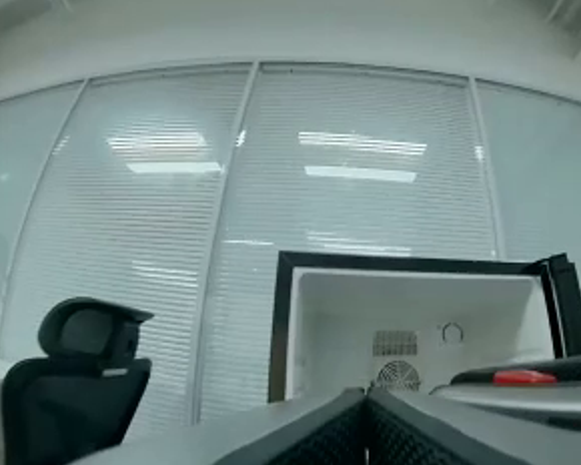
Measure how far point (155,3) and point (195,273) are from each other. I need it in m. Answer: roughly 1.961 m
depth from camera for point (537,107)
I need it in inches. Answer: roughly 44.7 in
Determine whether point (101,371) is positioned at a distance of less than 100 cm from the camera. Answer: yes
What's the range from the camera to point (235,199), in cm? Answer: roughly 119.4 cm
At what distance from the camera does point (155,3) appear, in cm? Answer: roughly 181.5 cm
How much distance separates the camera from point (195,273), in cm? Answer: roughly 111.7 cm
